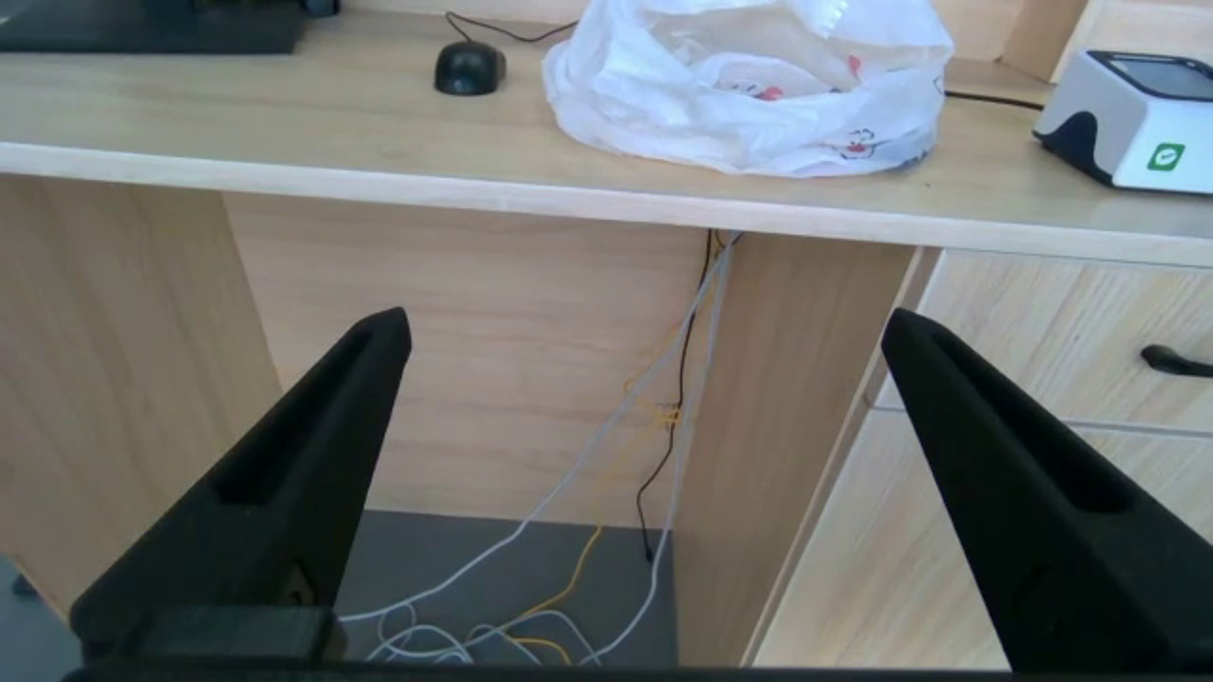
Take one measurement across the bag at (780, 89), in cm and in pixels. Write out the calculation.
Real size ~ 30.4 cm
Opposite edges: (544, 89), (942, 89)
Size in pixels = 942 - 544 = 398 px
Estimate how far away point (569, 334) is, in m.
1.039
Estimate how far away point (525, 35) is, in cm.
70.4
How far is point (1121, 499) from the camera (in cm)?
8.3
